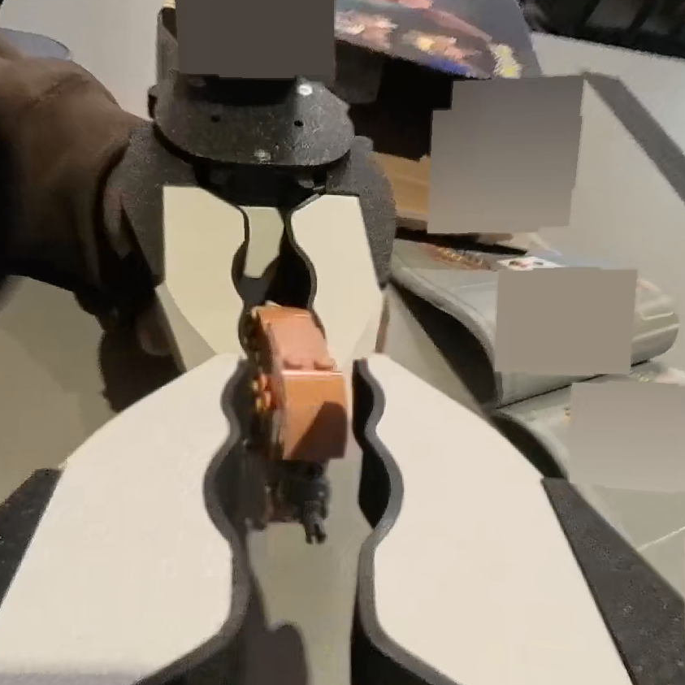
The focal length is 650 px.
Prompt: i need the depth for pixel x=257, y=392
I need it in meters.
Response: ~0.178 m

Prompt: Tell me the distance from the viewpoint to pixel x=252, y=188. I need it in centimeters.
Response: ~23.9 cm

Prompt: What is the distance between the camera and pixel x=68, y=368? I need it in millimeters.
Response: ~298 mm

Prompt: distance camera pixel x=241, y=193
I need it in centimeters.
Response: ~24.0 cm

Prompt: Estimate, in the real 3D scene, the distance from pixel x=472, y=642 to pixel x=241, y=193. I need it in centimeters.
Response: ~19.7 cm

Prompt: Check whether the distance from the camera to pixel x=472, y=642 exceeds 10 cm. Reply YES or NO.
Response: NO

